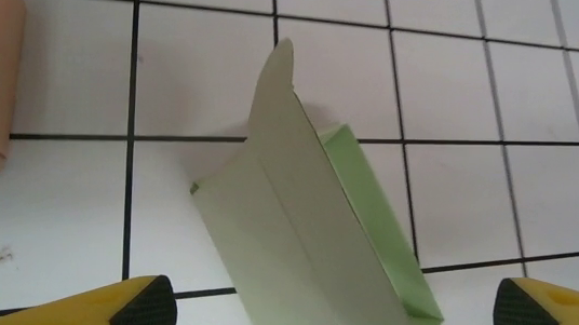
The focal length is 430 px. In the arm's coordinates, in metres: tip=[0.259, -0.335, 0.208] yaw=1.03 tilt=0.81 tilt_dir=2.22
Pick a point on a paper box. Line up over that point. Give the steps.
Paper box: pixel (4, 10)
Where the gripper would land: (218, 275)
Offset right in the image ≈ -0.131 m
Offset up in the image ≈ 0.142 m
Image right, in the arm's axes = (cos(yaw), sin(yaw)) = (cos(1.03), sin(1.03)) = (0.515, 0.857)
Image up, in the arm's axes = (-sin(yaw), cos(yaw)) = (-0.857, 0.515)
Move = offset right × image right + offset up × image up = -0.131 × (0.515, 0.857) + 0.142 × (-0.857, 0.515) = (-0.189, -0.039) m
Target = tip + move = (0.259, -0.335) + (-0.189, -0.039) = (0.070, -0.374) m
Length of the move = √((-0.189)² + (-0.039)²) = 0.193 m
Already lined up (within 0.02 m)? 0.193 ≥ 0.02, so no
